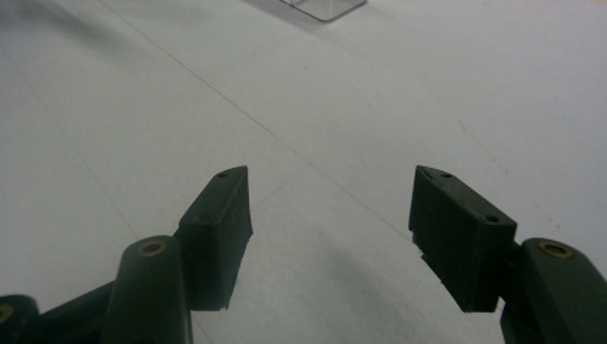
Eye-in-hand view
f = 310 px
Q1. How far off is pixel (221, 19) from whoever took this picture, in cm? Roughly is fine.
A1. 27 cm

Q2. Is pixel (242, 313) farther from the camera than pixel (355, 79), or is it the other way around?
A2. pixel (355, 79)

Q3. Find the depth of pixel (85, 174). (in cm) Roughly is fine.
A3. 18 cm

